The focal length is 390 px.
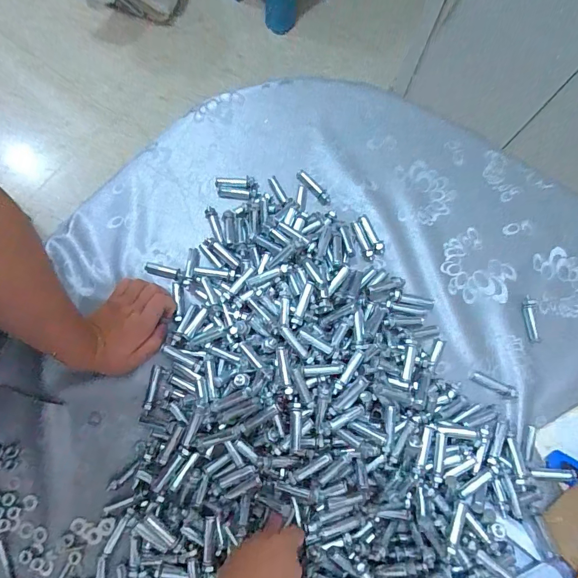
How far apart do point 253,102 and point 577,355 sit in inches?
20.86

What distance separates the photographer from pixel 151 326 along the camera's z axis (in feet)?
1.484

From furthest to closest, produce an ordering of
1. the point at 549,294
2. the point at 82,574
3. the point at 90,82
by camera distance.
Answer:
the point at 90,82 > the point at 549,294 > the point at 82,574

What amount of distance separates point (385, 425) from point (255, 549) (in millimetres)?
173

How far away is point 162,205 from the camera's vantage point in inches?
20.00

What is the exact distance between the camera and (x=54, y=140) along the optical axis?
1.541m

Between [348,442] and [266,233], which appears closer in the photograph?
[348,442]

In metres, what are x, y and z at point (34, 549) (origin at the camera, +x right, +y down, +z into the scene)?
(-0.273, 0.279, 0.419)

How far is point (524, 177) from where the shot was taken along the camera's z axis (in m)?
0.529

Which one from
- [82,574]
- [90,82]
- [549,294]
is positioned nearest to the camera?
[82,574]

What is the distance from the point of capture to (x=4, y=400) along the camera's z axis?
1.475 ft

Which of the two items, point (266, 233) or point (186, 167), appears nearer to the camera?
point (266, 233)

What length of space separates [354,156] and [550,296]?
31.2 cm

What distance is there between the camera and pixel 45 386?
45.5 cm

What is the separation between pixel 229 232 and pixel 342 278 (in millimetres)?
156

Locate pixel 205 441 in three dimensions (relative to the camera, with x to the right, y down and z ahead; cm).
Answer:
(-8.9, 16.1, 41.5)

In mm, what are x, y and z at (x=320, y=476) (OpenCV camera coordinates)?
(34, 200, 417)

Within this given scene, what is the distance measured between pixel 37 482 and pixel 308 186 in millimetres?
474

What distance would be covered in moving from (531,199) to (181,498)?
0.564 meters

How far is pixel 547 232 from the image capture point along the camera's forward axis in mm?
514

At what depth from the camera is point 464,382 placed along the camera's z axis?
46.0 cm

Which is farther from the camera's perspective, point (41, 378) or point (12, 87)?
point (12, 87)

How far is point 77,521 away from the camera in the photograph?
1.395ft
